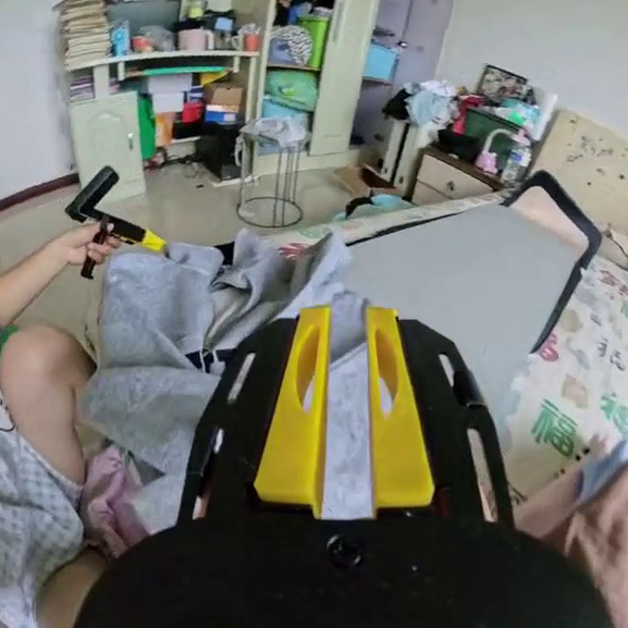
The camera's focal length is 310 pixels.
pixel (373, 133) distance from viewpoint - 2635 mm.
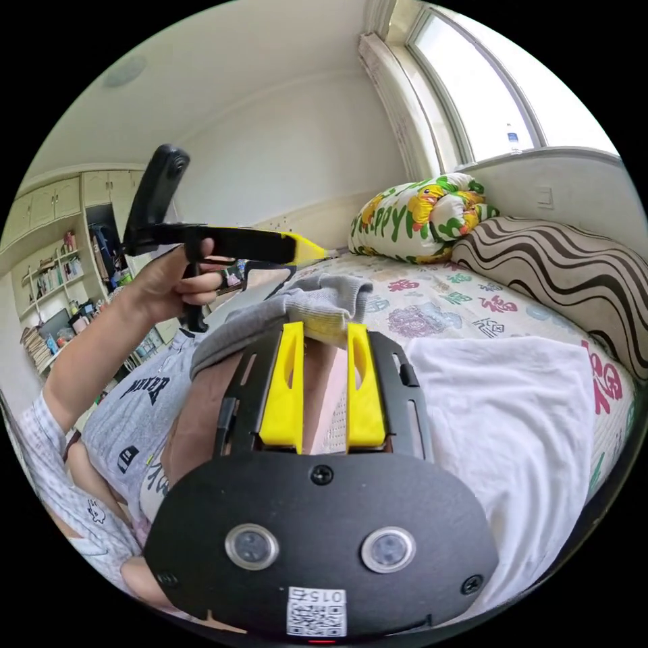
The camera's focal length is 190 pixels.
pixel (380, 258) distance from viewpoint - 1283 mm.
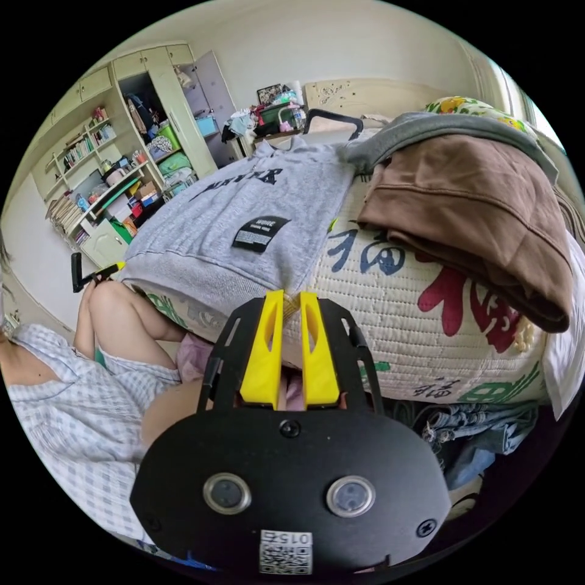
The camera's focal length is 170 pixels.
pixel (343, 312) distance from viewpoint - 99 mm.
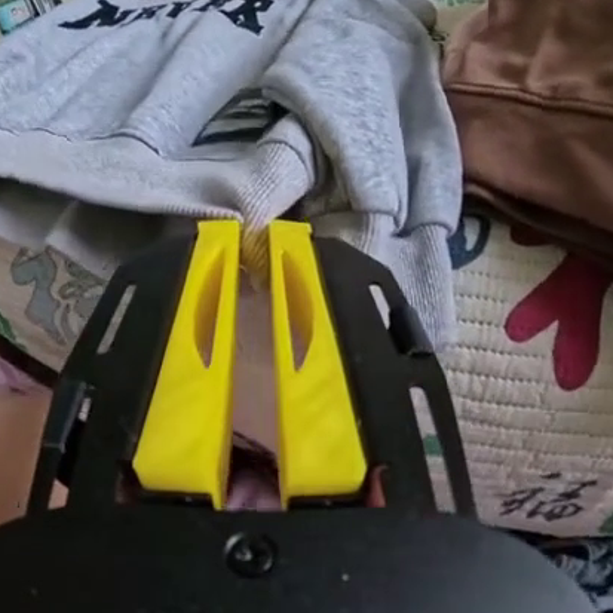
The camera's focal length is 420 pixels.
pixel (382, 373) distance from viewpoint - 81 mm.
